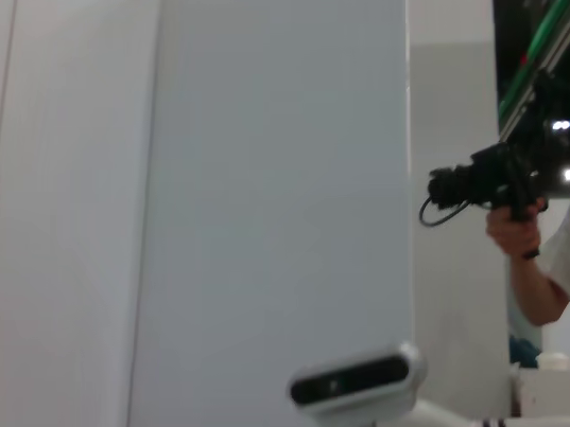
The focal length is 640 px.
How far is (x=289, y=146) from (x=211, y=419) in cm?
38.5

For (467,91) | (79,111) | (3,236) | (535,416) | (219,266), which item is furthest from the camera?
(467,91)

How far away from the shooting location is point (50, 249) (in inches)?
25.77

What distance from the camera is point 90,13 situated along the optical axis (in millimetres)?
766

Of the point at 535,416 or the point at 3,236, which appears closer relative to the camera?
the point at 3,236

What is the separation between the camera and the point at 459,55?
6.555ft

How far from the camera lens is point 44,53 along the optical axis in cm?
65.4

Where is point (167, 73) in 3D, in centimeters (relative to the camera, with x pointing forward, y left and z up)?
(97.3, 17.8, 21.2)

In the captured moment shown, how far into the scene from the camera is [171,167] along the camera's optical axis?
3.059 ft

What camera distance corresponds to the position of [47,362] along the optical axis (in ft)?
2.12

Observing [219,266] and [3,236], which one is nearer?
[3,236]

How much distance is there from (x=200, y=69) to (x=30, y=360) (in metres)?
0.52

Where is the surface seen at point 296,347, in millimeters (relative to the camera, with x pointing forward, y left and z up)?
(850, -15, -176)

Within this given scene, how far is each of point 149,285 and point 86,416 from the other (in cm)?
21.0

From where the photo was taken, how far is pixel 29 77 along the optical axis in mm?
623

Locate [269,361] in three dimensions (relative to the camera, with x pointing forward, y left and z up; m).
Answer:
(0.849, 0.021, -0.195)

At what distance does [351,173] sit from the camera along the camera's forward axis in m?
0.90

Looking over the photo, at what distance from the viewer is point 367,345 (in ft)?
2.75

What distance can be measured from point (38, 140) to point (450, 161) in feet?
4.89

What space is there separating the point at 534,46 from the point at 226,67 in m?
4.22

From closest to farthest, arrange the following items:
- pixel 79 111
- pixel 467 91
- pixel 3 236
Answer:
1. pixel 3 236
2. pixel 79 111
3. pixel 467 91

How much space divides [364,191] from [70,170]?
0.39 m

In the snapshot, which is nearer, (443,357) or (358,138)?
(358,138)
